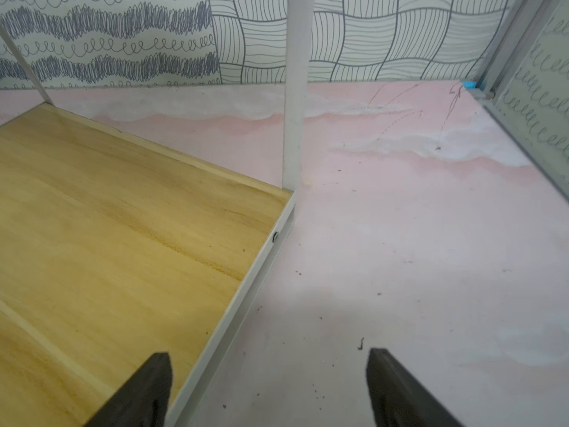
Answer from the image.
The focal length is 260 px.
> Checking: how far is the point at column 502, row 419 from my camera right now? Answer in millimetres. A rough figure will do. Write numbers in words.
One hundred forty-six millimetres.
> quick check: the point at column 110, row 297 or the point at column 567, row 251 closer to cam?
The point at column 110, row 297.
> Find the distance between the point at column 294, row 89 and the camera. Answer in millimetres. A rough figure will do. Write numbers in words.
One hundred forty-two millimetres.
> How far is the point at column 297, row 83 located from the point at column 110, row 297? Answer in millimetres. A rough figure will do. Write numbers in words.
One hundred forty-seven millimetres.
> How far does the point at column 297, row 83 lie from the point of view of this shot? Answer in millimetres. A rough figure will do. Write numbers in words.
One hundred forty millimetres.
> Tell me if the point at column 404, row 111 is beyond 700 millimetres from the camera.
No.
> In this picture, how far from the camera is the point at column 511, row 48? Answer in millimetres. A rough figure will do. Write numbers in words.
Three hundred seventy-three millimetres.
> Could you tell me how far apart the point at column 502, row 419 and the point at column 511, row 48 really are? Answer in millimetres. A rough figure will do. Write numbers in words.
Four hundred twenty-five millimetres.
